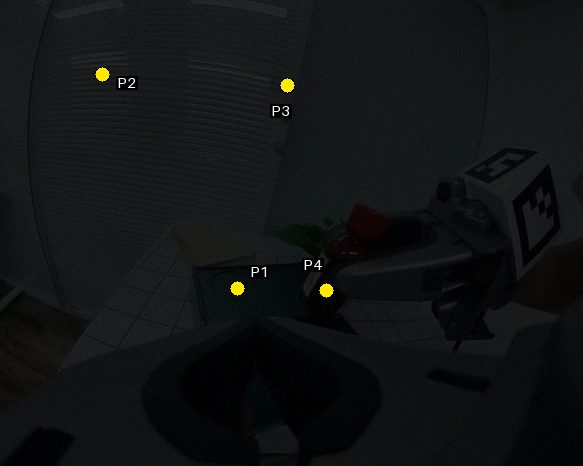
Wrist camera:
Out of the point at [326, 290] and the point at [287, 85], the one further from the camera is the point at [287, 85].
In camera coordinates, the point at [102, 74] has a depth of 36 centimeters.
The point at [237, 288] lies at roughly 32 centimeters from the camera.
